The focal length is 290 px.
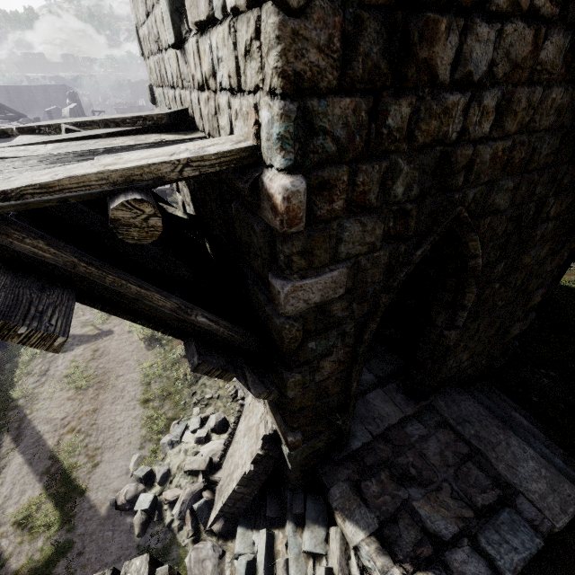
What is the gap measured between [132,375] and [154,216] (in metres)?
7.75

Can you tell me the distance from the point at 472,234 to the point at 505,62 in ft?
5.24

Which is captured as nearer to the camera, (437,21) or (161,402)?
(437,21)

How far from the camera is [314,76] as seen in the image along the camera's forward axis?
1661mm

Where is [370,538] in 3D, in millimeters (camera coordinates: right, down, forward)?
(1184, 3579, 4098)

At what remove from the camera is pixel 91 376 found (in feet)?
26.8

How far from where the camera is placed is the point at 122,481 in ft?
18.8

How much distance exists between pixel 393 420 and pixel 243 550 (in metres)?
3.26

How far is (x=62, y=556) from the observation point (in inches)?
190

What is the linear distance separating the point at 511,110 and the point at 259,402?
533 cm

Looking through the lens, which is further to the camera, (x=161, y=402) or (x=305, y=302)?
(x=161, y=402)

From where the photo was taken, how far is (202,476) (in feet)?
18.0

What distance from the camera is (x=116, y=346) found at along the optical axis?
9.15 metres

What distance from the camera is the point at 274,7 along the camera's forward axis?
146cm

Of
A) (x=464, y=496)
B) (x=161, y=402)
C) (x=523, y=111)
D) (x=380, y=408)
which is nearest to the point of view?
(x=523, y=111)

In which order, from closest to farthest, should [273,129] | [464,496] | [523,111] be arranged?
[273,129]
[523,111]
[464,496]

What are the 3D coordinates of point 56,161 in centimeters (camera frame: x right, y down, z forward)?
(-197, -107, 244)

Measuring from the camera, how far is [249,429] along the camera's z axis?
17.3ft

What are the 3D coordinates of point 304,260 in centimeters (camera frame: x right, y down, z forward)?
(14, -22, 236)

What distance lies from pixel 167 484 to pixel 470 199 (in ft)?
22.4

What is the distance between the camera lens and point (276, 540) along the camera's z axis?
14.9ft

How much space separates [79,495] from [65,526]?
18.8 inches
